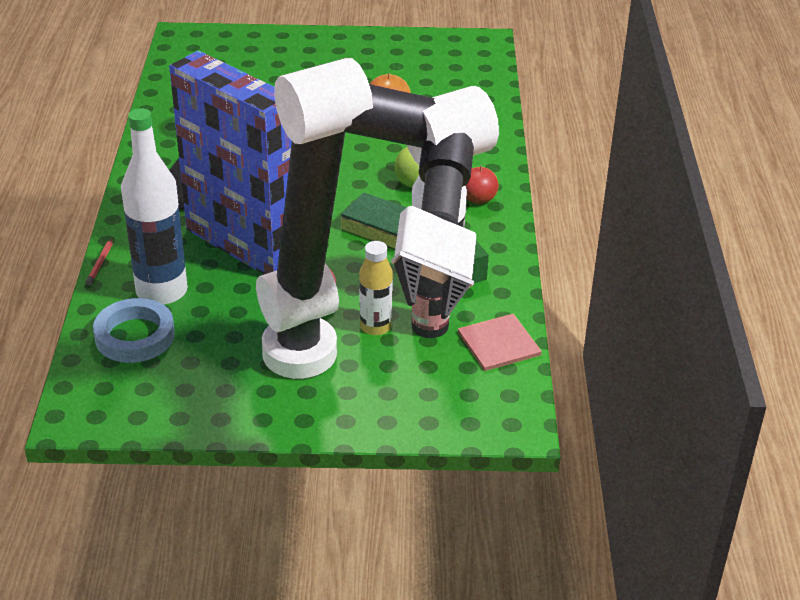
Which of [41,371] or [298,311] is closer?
[298,311]

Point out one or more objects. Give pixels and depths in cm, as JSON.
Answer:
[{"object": "tile", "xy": [499, 342], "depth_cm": 190.7}, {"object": "pencil", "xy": [99, 262], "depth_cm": 203.1}]

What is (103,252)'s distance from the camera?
2.050 metres

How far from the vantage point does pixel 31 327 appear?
3.240 m

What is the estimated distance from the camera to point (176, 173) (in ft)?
7.277

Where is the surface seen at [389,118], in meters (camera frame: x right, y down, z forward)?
(-0.012, -0.207, 1.536)

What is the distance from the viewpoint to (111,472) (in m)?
2.880

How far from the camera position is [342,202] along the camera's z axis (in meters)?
2.176

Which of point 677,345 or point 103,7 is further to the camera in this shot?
point 103,7

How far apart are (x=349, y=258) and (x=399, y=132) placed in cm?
53.6

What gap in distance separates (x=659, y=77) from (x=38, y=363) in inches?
63.94

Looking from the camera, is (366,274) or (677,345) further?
(677,345)

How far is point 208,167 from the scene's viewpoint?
1.986m

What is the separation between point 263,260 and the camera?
201.0 centimetres

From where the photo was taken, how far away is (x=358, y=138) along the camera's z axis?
91.45 inches

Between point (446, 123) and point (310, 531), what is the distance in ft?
4.622

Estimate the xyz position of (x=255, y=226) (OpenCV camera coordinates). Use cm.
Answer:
(-21.2, -10.8, 198.0)

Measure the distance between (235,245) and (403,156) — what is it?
0.325 meters
